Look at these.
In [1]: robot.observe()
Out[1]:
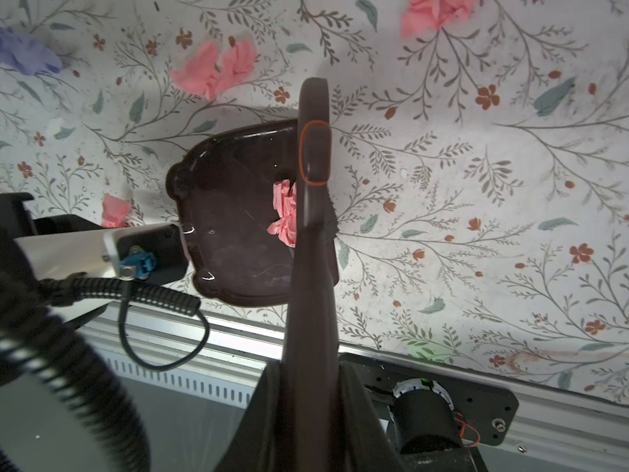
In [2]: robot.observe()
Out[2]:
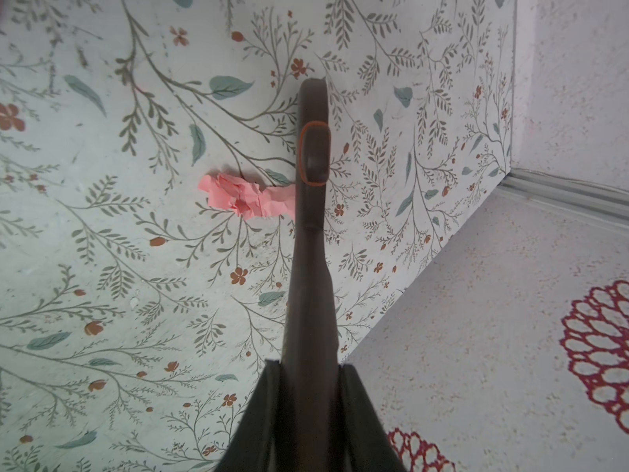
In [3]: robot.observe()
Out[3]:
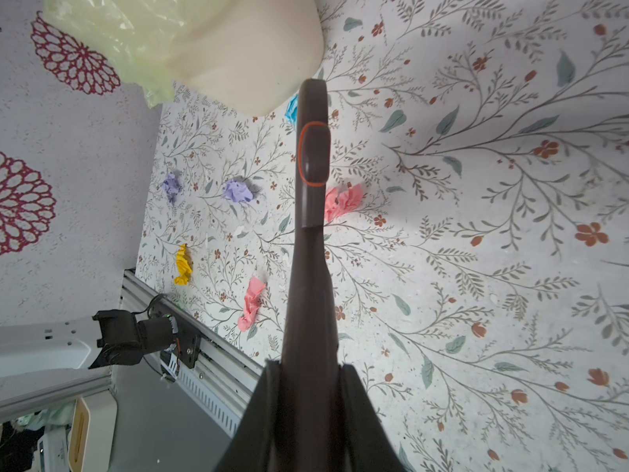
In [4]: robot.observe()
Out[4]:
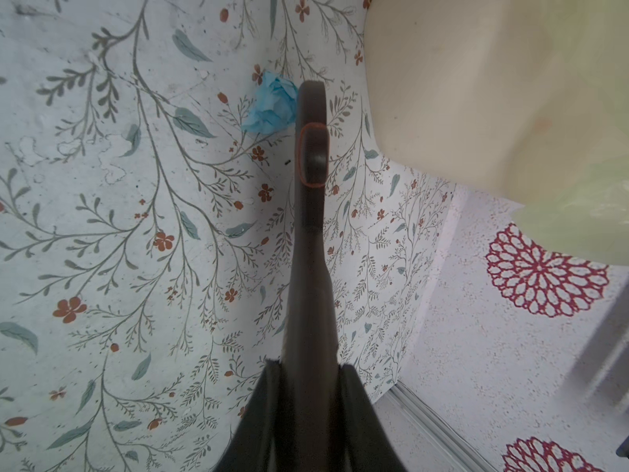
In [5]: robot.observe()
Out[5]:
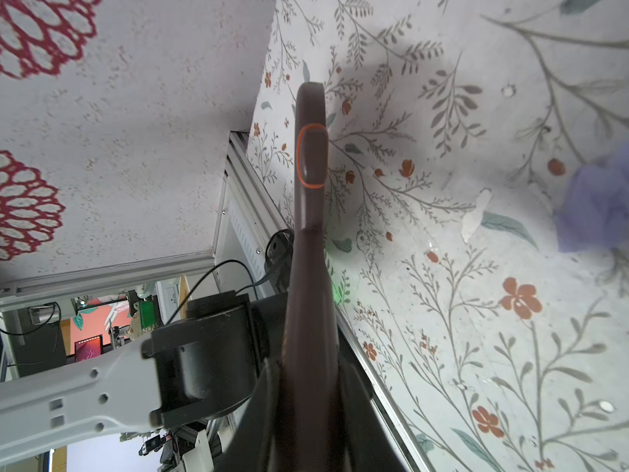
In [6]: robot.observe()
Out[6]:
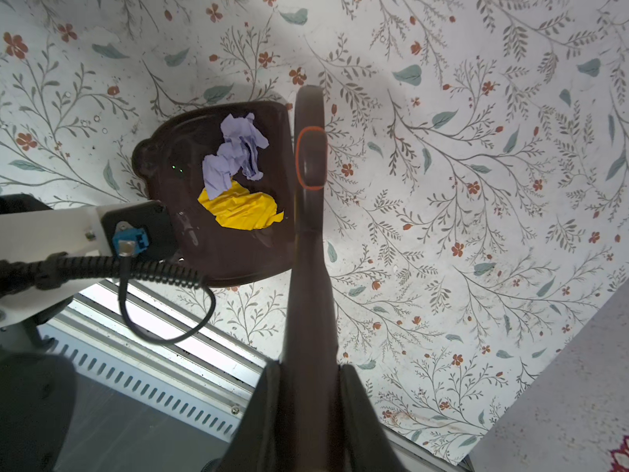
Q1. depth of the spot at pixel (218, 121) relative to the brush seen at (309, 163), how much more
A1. About 97 mm.

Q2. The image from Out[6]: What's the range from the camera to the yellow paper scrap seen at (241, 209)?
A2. Its depth is about 250 mm.

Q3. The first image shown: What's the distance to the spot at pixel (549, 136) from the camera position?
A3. It's about 226 mm away.

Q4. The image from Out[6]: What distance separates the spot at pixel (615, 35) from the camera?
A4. Roughly 308 mm from the viewpoint.

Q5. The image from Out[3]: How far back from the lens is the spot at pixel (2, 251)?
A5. 564 mm.

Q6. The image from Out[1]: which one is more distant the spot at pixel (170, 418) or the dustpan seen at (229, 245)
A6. I think the spot at pixel (170, 418).

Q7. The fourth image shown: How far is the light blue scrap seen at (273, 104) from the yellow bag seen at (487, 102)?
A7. Estimated: 166 mm.

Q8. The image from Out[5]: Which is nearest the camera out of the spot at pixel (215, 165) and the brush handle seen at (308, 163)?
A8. the brush handle seen at (308, 163)

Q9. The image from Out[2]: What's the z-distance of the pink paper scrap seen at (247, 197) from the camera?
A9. The pink paper scrap seen at (247, 197) sits about 228 mm away.

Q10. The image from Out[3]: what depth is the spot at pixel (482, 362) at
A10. About 255 mm from the camera.

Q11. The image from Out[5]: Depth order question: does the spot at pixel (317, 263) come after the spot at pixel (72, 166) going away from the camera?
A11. No

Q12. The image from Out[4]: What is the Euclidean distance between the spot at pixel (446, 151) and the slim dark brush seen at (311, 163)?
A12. The distance is about 173 mm.

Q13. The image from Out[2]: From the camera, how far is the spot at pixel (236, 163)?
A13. Roughly 215 mm.

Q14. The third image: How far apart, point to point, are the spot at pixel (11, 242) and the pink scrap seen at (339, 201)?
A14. My estimate is 741 mm.

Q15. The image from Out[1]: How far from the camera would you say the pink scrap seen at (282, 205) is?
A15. Estimated at 243 mm.

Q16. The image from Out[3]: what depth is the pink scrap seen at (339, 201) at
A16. I'd estimate 349 mm.

